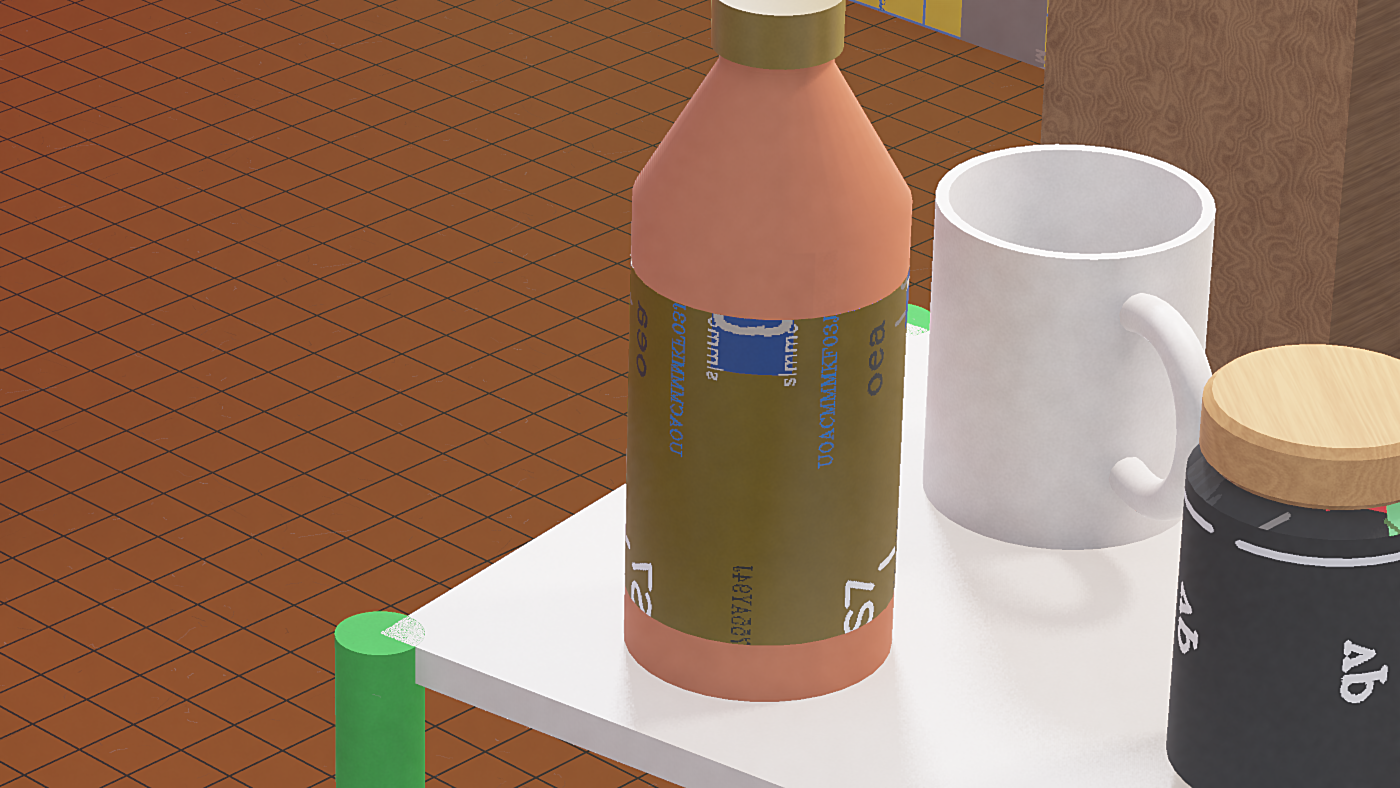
### Hey, which is nearer the camera, the spot at pixel <618, 329> or the mug at pixel <1066, 345>?
The mug at pixel <1066, 345>

### Camera-to-bottle at pixel <766, 372> range, in centimetres? A rough figure will do.
Approximately 119 centimetres

### Estimate how far from the lens the spot at pixel <942, 160> is. Answer in centimetres. A rough figure will do.
Approximately 483 centimetres

### Does the spot at pixel <292, 361> lie farther from the camera than the spot at pixel <1027, 364>? (Y/N)
Y

### Is the spot at pixel <468, 407> more remote from the camera than the spot at pixel <576, 711>? (Y/N)
Y

### Work out how far the spot at pixel <429, 235> is from the camera's viewpoint. Answer in centimetres. A rough figure will do.
Approximately 465 centimetres

